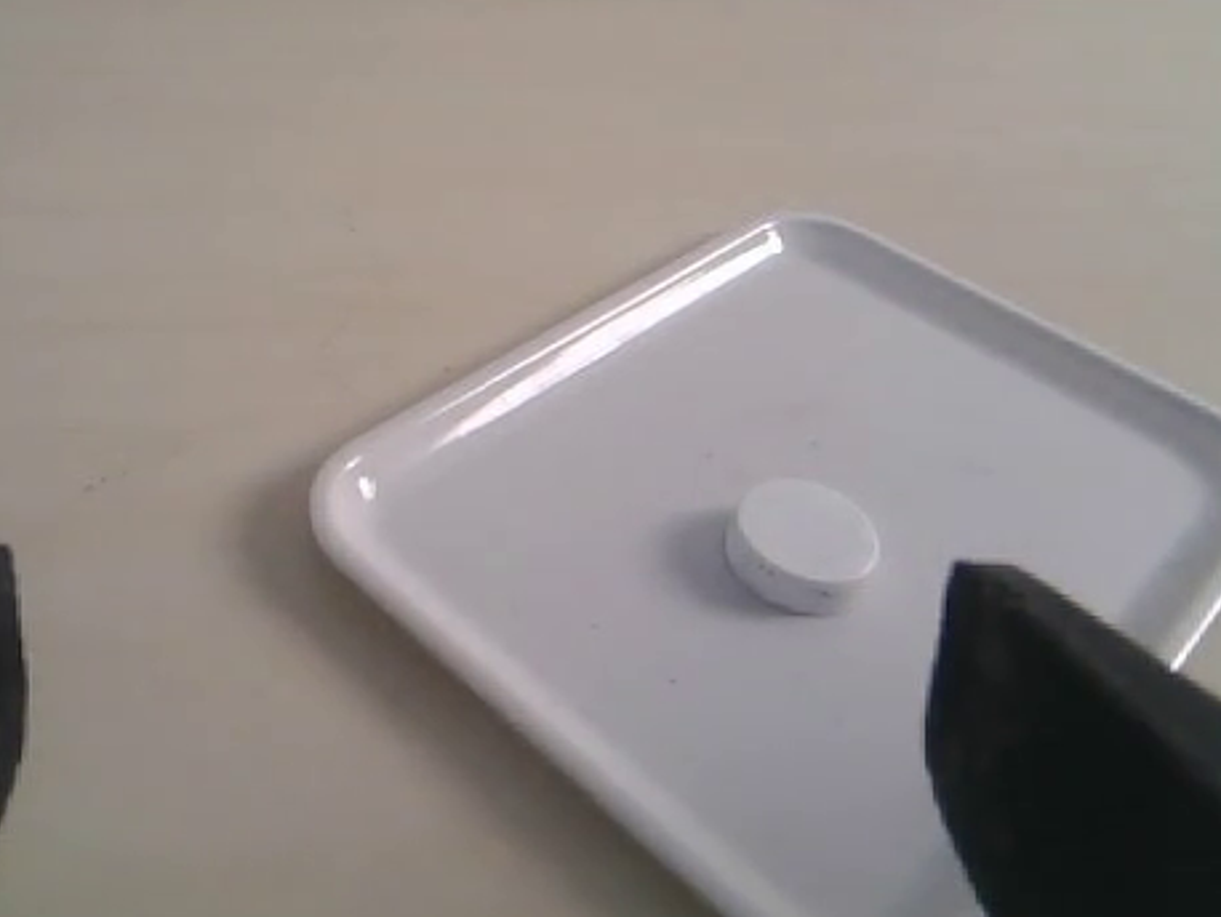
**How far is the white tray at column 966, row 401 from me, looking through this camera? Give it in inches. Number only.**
17.3

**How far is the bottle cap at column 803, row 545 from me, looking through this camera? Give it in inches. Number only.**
14.1

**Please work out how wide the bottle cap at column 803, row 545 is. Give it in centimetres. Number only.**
3.8

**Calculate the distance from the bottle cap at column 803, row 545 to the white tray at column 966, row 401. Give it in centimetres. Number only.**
11.5

